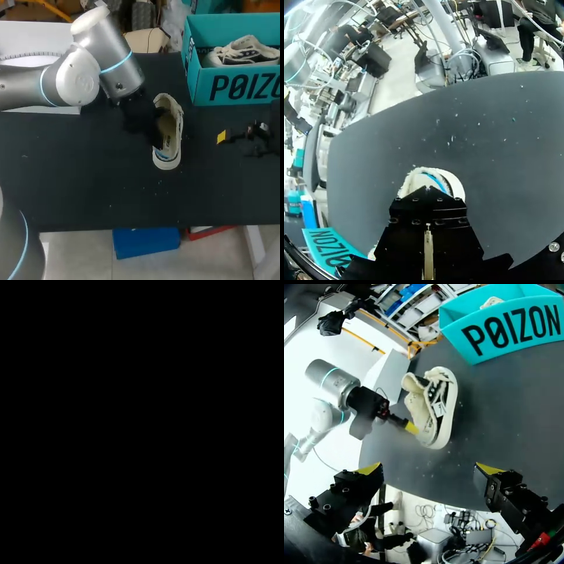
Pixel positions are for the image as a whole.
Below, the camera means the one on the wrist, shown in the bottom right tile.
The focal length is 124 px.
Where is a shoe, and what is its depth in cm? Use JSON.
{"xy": [431, 404], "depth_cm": 29.3}
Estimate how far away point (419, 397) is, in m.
0.339
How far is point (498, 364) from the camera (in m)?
0.281
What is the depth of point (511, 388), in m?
0.240
